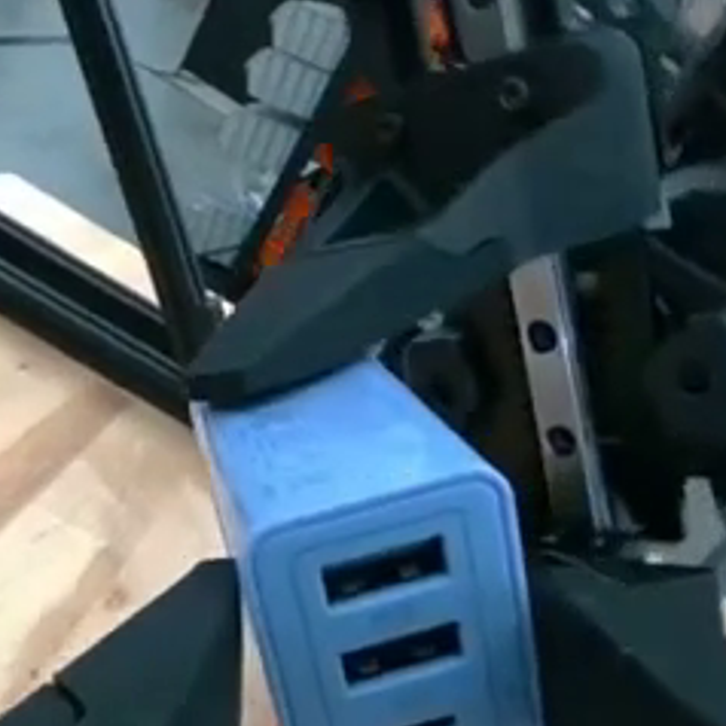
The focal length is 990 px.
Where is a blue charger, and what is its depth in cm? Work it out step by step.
Location: (361, 498)
Endpoints: (261, 655), (525, 581)
Size in pixels = sqrt((525 - 261)**2 + (655 - 581)**2) = 274 px
True size ~ 2.7 cm
Distance = focal length * true size / size in pixels = 990 * 2.7 / 274 = 9.8 cm
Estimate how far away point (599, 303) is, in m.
0.183
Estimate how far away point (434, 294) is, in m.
0.142
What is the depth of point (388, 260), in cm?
13.8
